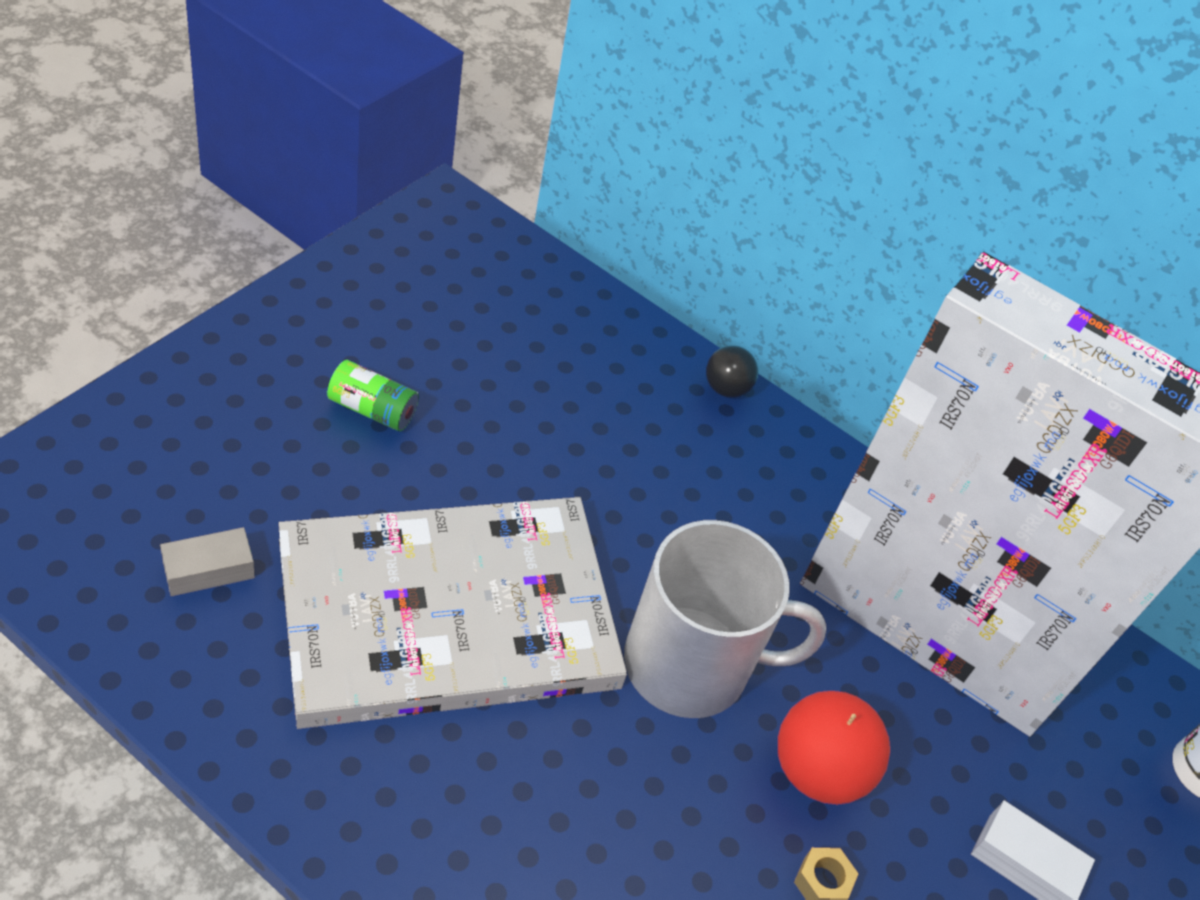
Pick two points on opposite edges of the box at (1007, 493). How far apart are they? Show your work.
Real size ≈ 19.3 cm
Endpoints: (881, 423), (1167, 583)
Apparent size = √((1167 − 881)² + (583 − 423)²) = 328 px
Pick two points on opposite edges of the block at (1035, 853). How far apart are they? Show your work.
Real size ≈ 4.1 cm
Endpoints: (1016, 884), (1050, 831)
Apparent size = √((1050 − 1016)² + (884 − 831)²) = 63 px
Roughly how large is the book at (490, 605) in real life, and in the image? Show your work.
Real size ≈ 21.6 cm
Endpoints: (288, 625), (605, 595)
Apparent size = √((605 − 288)² + (625 − 595)²) = 318 px
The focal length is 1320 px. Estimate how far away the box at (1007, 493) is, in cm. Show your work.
Distance from the camera = focal length × real size / apparent size = 1320 × 19.3 / 328 = 77.7 cm
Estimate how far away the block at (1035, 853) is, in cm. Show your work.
Distance from the camera = focal length × real size / apparent size = 1320 × 4.1 / 63 = 85.9 cm
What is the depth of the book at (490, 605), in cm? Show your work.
Distance from the camera = focal length × real size / apparent size = 1320 × 21.6 / 318 = 89.7 cm
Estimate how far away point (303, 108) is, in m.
2.184
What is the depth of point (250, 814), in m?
0.804
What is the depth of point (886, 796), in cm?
88.3
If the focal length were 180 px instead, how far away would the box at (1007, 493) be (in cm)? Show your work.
Distance from the camera = focal length × real size / apparent size = 180 × 19.3 / 328 = 10.6 cm
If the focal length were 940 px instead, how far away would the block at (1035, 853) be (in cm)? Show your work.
Distance from the camera = focal length × real size / apparent size = 940 × 4.1 / 63 = 61.2 cm
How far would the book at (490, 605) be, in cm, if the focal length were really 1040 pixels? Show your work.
Distance from the camera = focal length × real size / apparent size = 1040 × 21.6 / 318 = 70.6 cm
